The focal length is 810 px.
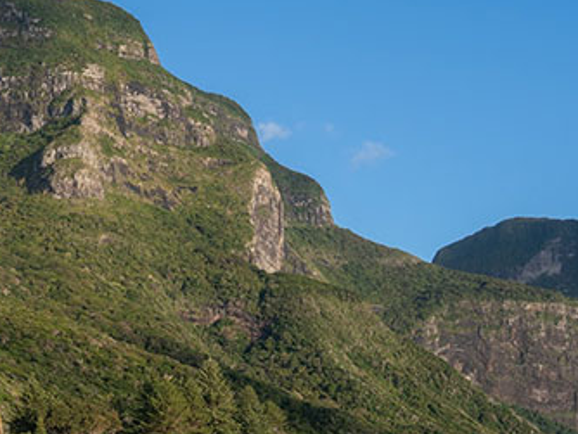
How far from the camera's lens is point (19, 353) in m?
78.4

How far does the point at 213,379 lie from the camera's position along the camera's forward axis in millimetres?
76008

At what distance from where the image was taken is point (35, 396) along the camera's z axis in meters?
52.3

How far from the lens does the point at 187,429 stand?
58490 millimetres

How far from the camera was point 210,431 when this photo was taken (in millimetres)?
62499

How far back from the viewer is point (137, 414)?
62798 millimetres

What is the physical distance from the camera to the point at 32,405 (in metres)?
51.1

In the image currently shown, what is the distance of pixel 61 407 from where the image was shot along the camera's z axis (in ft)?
171
